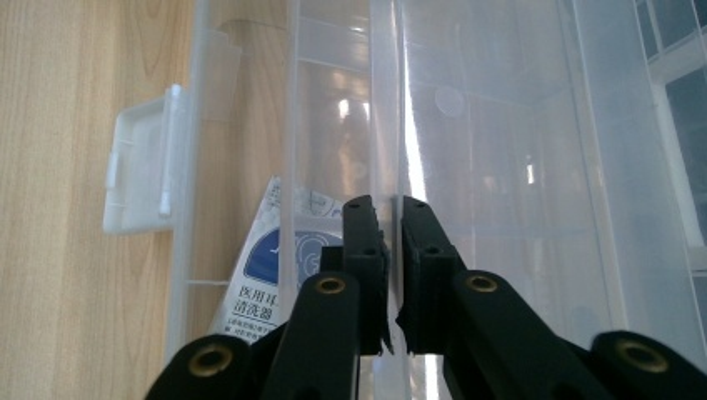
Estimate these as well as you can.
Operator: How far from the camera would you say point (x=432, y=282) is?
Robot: 7.8 cm
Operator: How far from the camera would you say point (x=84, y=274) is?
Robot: 22.0 cm
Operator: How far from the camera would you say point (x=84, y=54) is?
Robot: 24.7 cm
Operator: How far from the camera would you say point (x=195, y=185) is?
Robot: 25.6 cm
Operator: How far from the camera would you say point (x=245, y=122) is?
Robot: 27.9 cm
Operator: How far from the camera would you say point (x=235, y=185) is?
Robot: 26.6 cm
